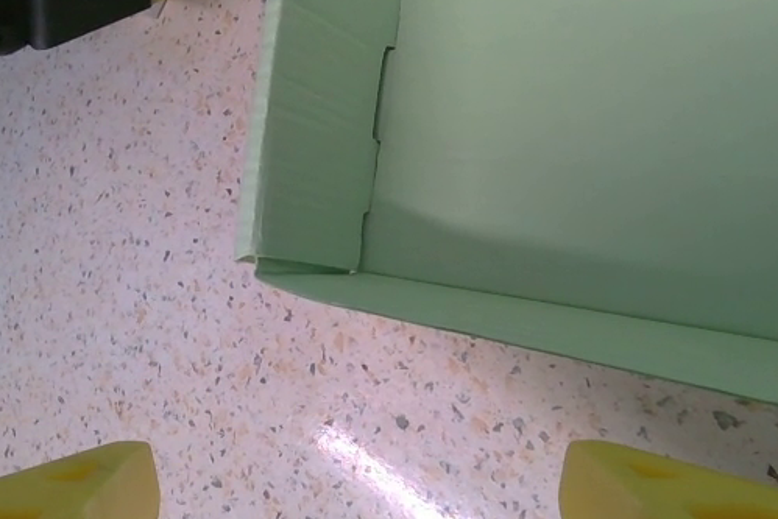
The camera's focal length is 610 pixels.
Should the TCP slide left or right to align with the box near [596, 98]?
right
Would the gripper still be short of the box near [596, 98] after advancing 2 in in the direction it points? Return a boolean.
True
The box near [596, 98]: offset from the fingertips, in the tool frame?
Right 2.1 in; up 1.6 in; forward 2.6 in
